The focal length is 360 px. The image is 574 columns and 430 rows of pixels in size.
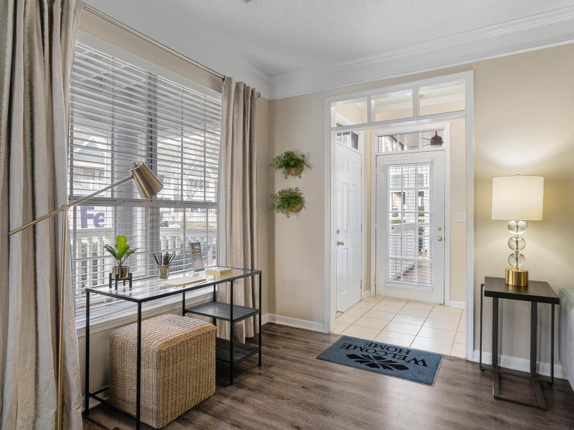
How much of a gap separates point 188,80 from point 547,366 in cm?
357

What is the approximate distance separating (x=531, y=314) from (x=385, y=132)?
3.07 m

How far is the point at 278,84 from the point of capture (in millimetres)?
3914

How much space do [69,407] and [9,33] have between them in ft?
6.44

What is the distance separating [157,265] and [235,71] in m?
1.97

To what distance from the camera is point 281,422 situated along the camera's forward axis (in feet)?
6.92

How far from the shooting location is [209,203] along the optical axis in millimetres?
3257

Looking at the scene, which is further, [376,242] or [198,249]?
[376,242]

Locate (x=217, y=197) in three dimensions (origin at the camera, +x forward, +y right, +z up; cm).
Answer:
(318, -61, 16)

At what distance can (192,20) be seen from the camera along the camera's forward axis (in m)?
2.80

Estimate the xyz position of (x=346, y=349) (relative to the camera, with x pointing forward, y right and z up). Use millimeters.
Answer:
(3190, 533, -1196)

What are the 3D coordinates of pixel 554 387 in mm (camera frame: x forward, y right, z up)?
(2495, 1885, -1214)

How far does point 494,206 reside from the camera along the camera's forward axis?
2607 mm

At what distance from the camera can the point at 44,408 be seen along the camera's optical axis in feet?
6.19

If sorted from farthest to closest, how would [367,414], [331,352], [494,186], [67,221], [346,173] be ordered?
[346,173], [331,352], [494,186], [367,414], [67,221]

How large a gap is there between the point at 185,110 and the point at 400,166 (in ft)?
10.0

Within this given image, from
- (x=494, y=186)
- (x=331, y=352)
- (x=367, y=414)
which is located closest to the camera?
(x=367, y=414)

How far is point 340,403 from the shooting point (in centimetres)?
231

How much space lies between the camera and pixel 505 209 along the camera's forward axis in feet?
8.27

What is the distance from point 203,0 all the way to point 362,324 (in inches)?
130

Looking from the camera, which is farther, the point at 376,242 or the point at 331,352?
the point at 376,242

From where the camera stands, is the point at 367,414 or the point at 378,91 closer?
the point at 367,414

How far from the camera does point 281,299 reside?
154 inches
